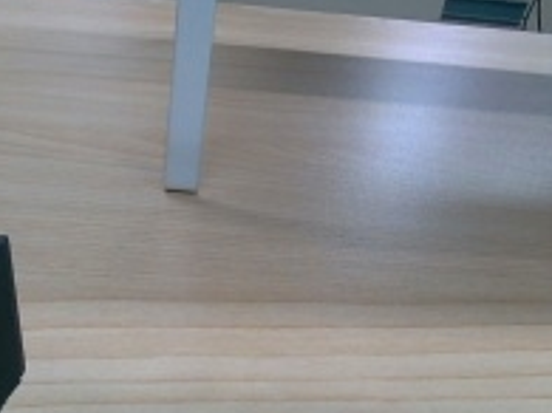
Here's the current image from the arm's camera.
[request] Which is further into the scene, the point at column 460, row 256 or the white shelf leg located at column 196, row 35?
1) the point at column 460, row 256
2) the white shelf leg located at column 196, row 35
[reply] 1
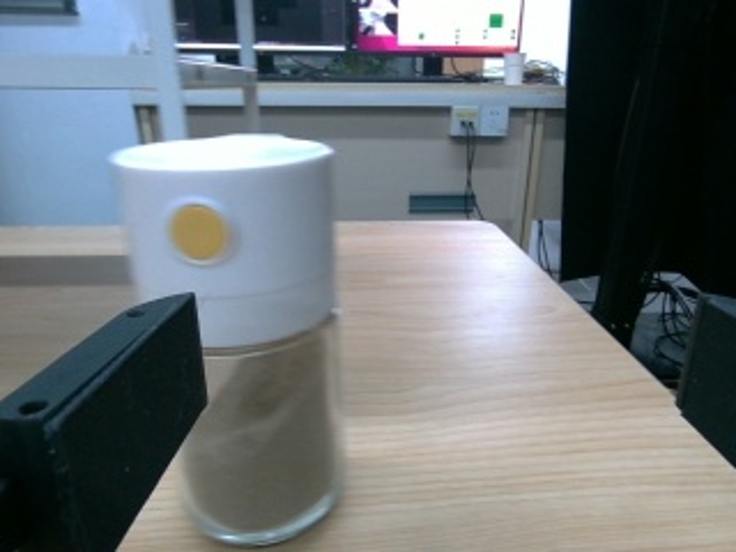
[request] Which is further into the scene, the point at column 578, row 116 or the jar located at column 244, row 346?
1) the jar located at column 244, row 346
2) the point at column 578, row 116
[reply] 2
